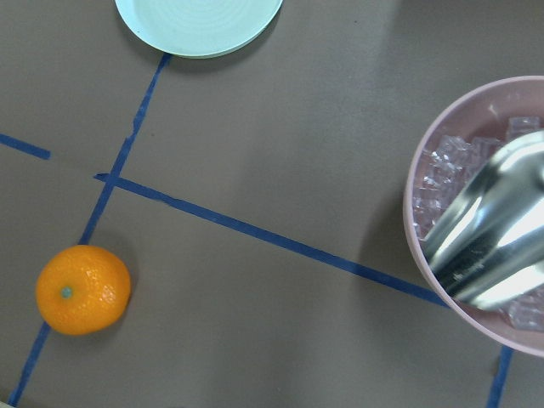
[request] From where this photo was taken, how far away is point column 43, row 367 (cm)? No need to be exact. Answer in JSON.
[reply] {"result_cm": 37}
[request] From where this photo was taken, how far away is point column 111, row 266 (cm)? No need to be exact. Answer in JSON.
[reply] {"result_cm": 34}
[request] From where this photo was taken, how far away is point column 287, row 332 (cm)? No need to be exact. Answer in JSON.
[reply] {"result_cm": 36}
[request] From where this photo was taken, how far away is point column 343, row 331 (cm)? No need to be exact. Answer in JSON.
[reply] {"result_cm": 36}
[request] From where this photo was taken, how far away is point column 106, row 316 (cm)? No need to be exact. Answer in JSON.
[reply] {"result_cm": 34}
